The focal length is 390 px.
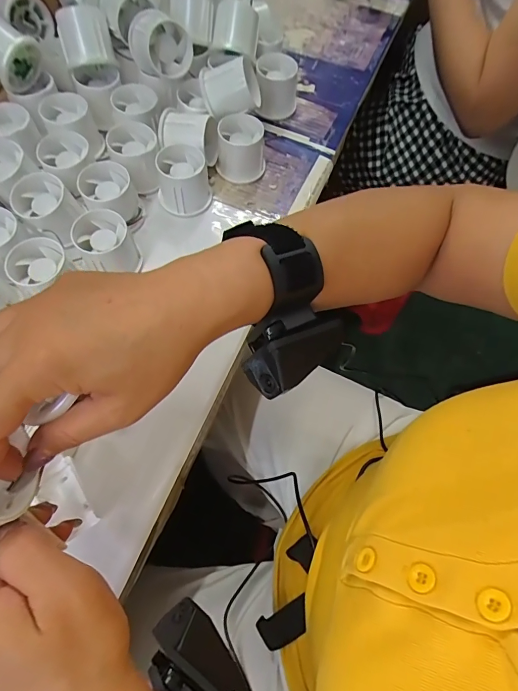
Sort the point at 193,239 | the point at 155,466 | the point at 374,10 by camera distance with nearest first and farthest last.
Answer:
the point at 155,466 → the point at 193,239 → the point at 374,10

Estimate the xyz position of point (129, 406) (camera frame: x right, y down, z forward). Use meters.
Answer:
(-0.061, 0.029, 0.182)

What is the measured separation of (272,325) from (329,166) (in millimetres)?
334

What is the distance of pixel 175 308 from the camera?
0.588ft

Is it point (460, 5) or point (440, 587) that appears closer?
point (440, 587)

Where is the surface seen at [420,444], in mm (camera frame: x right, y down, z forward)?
(91, 56, 218)

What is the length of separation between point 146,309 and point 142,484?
7.66 inches

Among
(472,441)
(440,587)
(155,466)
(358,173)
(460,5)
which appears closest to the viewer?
(440,587)

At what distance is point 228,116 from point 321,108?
154 mm

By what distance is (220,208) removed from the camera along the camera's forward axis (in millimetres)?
429

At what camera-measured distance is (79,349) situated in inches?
6.51

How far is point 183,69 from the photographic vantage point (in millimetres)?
422

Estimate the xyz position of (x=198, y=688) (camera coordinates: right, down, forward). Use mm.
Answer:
(-34, 190, 215)

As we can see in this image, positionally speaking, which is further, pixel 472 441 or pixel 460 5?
pixel 460 5

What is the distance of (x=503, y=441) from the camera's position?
182 millimetres

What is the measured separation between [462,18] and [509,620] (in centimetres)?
68.1

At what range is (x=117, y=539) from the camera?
295 mm

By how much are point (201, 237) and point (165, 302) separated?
252 millimetres

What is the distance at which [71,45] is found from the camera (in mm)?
412

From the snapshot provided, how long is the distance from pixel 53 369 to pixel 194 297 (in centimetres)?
6.8

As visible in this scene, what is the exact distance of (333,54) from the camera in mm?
564

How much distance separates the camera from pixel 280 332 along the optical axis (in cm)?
22.4

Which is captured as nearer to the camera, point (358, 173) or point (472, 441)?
point (472, 441)
